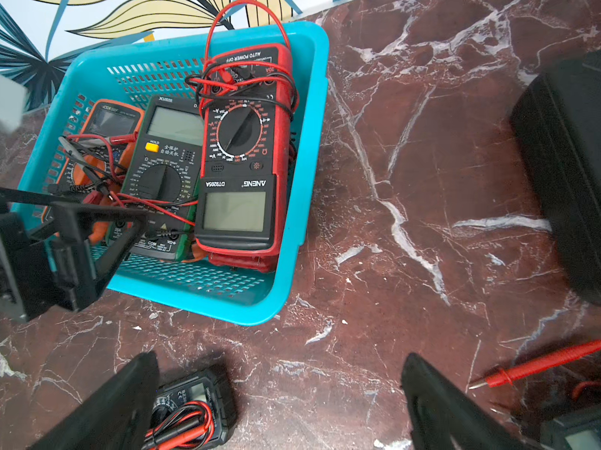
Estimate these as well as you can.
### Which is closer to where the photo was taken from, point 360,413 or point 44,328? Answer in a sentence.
Out of point 360,413 and point 44,328, closest to the camera is point 360,413.

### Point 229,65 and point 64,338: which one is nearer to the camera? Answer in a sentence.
For point 229,65 versus point 64,338, closer to the camera is point 229,65.

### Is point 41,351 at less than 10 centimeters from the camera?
No.

